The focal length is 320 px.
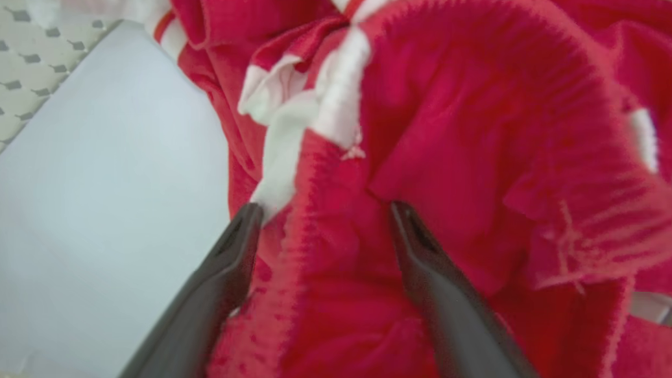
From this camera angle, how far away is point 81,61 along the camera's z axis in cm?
12.7

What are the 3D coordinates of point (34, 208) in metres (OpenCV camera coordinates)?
(-0.132, 0.009, 0.127)

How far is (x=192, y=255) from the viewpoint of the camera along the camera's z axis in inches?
5.95

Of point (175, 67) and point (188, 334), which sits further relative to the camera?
point (175, 67)

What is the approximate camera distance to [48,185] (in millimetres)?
129

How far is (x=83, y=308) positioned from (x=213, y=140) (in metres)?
0.100

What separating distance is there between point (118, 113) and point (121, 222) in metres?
0.049

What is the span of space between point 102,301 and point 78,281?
14mm

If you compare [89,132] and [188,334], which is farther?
[89,132]

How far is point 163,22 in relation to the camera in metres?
0.129

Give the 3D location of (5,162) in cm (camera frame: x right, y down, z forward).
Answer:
(-14.1, -1.1, 12.1)

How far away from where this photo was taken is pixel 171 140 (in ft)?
0.457

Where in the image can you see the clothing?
[486,133]

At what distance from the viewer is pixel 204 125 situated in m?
0.141

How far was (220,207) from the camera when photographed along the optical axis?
151mm

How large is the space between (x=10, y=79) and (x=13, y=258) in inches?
3.05

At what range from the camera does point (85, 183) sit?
13.3 cm
